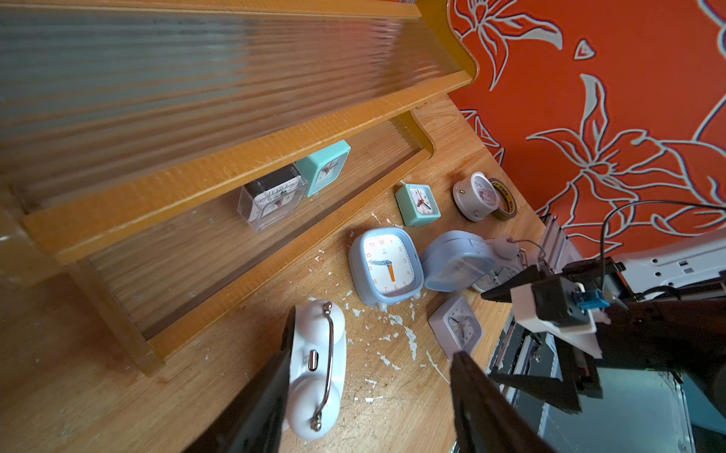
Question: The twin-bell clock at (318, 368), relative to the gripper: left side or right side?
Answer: left

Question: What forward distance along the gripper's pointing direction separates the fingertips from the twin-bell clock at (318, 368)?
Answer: ~5.7 cm

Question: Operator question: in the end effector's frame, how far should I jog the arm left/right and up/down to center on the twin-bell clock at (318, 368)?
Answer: 3.5 cm left and 8.7 cm down

